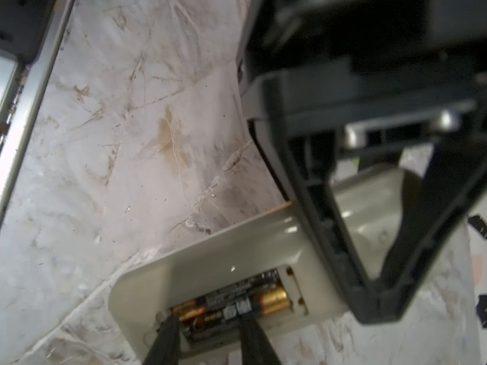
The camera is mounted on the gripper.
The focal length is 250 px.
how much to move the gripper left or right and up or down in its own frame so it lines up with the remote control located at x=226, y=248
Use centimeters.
In the gripper frame, pointing the fingers straight at the remote control located at x=226, y=248 calls for a shift of 0.7 centimeters to the right and 2.4 centimeters up.
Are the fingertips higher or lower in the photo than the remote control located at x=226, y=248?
In the photo, the fingertips appear lower than the remote control located at x=226, y=248.
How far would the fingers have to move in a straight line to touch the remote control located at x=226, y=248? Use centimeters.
About 2.9 centimeters from the remote control located at x=226, y=248.
